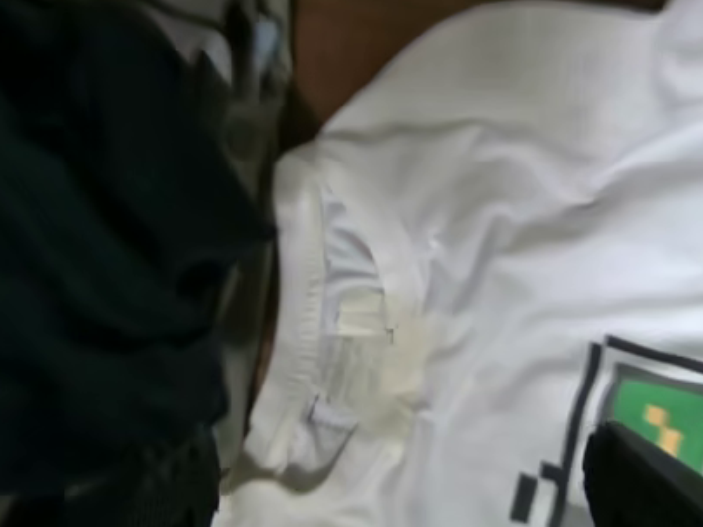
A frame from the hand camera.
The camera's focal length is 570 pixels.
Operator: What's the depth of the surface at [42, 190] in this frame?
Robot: 19.1 centimetres
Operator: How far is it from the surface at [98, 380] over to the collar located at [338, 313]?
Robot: 11.9 centimetres
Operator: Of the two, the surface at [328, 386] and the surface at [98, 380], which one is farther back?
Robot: the surface at [328, 386]
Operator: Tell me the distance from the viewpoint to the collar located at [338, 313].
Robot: 29.0 centimetres
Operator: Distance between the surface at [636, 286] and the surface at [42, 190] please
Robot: 26.0 centimetres
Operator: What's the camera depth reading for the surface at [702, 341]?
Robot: 26.9 centimetres
